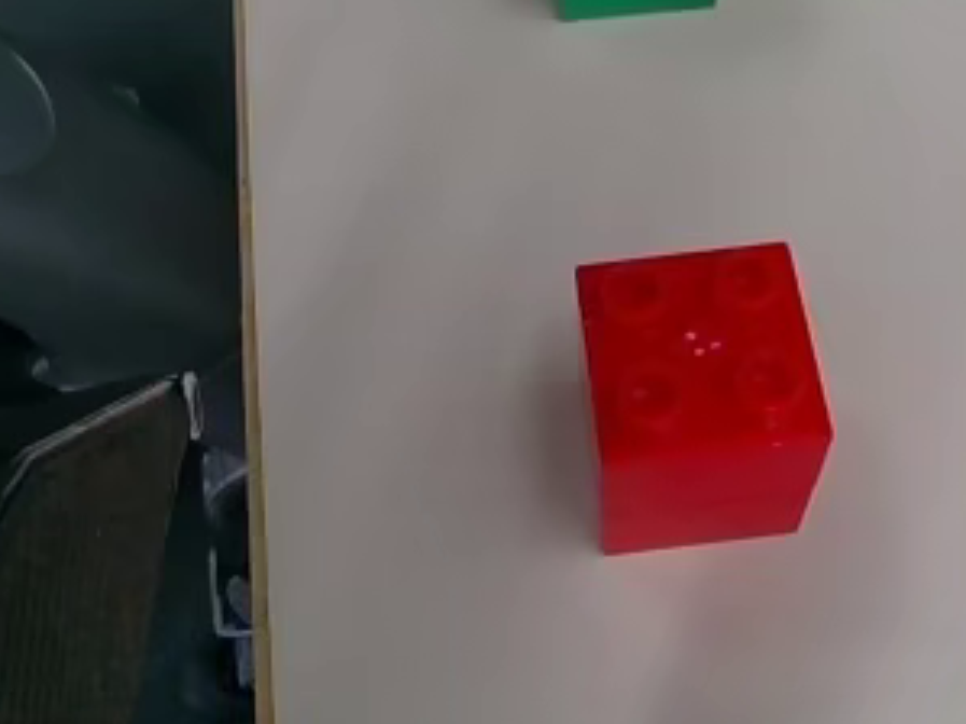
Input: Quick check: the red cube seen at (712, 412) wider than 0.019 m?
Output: Yes
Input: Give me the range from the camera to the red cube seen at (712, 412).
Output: 16.7 cm
